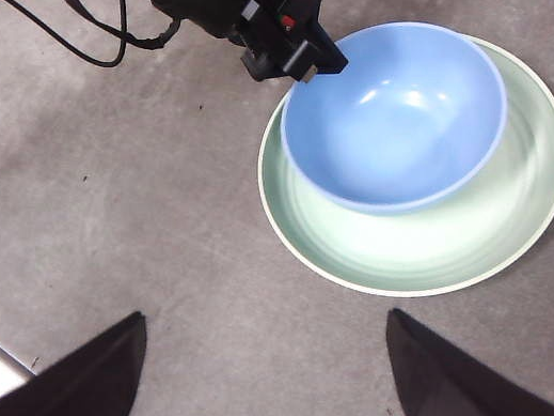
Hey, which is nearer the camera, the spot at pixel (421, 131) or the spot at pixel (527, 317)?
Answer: the spot at pixel (527, 317)
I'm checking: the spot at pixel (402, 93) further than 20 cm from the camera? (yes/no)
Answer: yes
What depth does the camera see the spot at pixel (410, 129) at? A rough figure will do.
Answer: 36 cm
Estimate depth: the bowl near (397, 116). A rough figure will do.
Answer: 37 cm
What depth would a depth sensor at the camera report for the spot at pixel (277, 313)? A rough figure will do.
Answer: 33 cm
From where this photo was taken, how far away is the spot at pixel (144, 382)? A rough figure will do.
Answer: 34 cm
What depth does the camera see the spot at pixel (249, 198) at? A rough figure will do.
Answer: 37 cm
